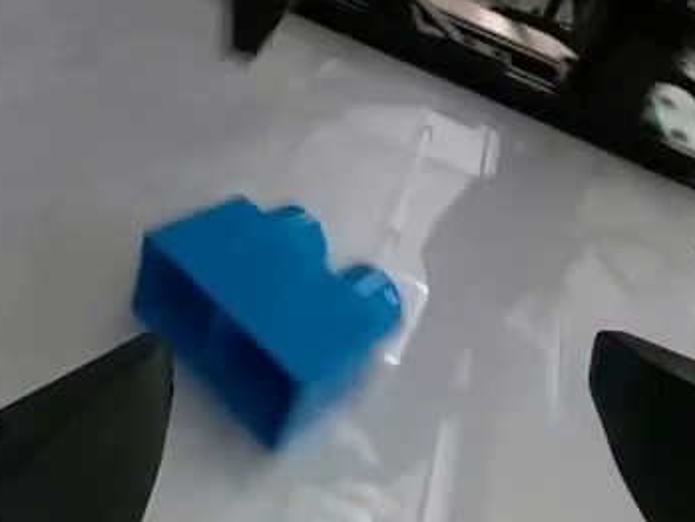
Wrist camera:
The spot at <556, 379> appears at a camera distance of nine inches.
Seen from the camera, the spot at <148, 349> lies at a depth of four inches.
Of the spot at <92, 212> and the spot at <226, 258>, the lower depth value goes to the spot at <226, 258>.
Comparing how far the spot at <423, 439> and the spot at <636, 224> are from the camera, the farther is the spot at <636, 224>.
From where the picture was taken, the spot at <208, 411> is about seven inches away.
